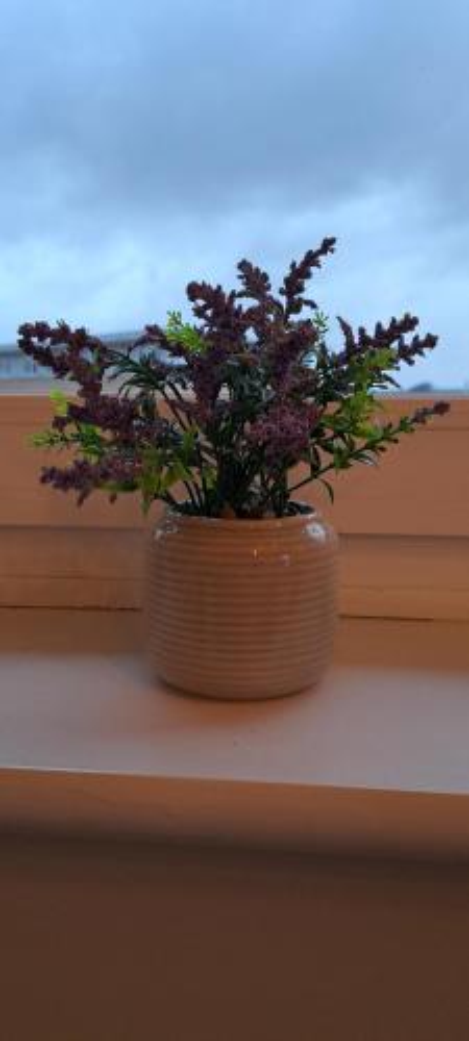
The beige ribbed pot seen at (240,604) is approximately 12 centimeters in width.
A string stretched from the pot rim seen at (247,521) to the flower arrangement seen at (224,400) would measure 8 centimeters.
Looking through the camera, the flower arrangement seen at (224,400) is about 70 centimeters away.
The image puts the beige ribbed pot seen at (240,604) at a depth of 68 centimeters.
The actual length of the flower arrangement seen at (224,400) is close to 24 centimeters.
